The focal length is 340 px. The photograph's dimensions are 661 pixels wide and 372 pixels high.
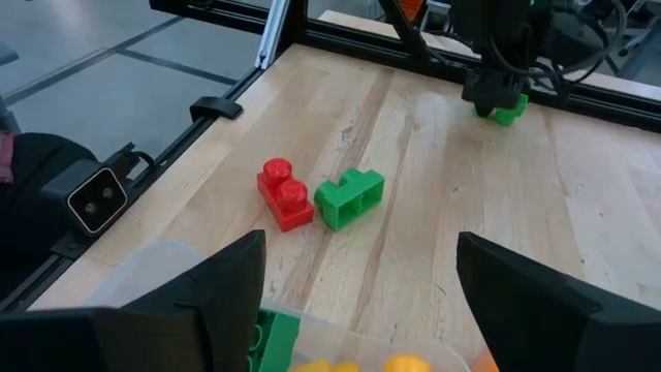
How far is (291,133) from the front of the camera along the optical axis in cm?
40.1

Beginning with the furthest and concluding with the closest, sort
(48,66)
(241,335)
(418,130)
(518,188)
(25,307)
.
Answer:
(48,66), (418,130), (518,188), (25,307), (241,335)

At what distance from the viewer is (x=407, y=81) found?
52.4 centimetres

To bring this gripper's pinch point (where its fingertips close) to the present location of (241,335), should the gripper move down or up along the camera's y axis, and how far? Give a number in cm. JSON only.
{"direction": "down", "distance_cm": 1.9}

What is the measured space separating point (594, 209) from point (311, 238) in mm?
319

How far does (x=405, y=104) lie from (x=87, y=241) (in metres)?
0.403

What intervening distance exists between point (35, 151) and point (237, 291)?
0.687m

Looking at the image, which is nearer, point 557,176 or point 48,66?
point 557,176

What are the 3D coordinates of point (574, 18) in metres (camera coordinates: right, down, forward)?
(0.249, -0.174, 0.337)

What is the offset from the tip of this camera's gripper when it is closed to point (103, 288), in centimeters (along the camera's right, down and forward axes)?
(-13.1, 3.5, 6.5)

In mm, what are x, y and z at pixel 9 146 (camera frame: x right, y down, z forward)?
(-540, -70, 552)

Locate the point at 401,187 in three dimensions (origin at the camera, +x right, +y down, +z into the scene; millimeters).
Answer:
(75, 0, 359)

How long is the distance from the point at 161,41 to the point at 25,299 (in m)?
2.423

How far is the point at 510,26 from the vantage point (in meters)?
0.303

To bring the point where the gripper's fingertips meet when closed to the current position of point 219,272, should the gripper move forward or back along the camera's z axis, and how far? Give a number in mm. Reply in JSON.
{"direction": "back", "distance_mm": 35}

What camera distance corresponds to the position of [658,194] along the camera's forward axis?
398 millimetres

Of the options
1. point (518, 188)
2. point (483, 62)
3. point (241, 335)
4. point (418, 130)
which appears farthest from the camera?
point (418, 130)

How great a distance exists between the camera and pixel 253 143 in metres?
0.382

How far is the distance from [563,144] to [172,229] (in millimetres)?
492

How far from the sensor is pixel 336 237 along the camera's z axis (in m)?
0.306

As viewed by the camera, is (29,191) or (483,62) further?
(29,191)

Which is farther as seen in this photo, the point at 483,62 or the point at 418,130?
the point at 418,130

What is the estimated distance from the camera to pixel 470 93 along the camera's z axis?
35.7 centimetres

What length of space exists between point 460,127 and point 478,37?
5.80 inches

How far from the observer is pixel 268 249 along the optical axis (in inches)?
11.40

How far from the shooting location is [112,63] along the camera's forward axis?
1967 mm

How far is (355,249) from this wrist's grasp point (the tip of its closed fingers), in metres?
0.194
